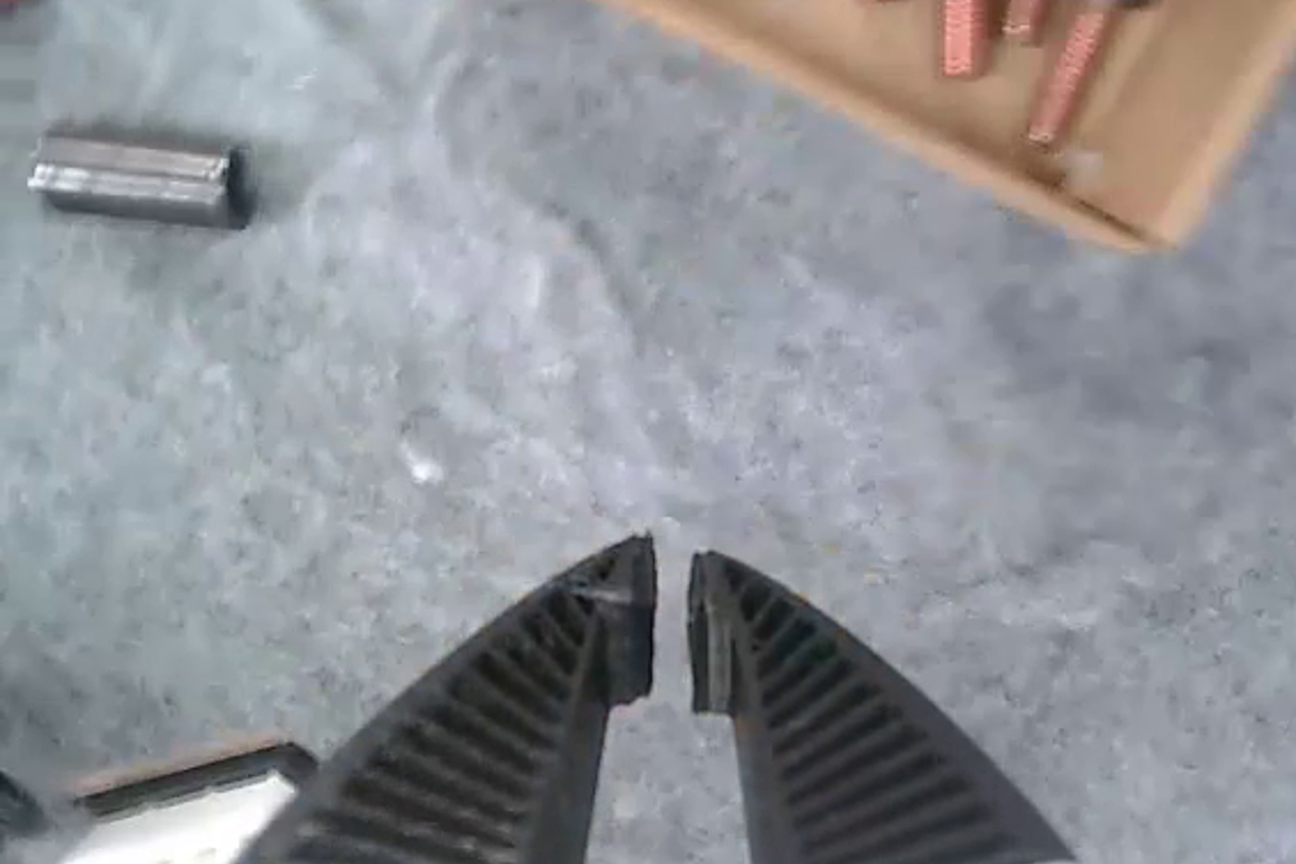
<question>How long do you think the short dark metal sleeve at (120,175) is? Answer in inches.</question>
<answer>about 1.7 inches</answer>
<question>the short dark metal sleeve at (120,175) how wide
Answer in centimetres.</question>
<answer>about 1.6 centimetres</answer>
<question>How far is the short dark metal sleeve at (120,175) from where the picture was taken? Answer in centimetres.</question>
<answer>about 20.9 centimetres</answer>
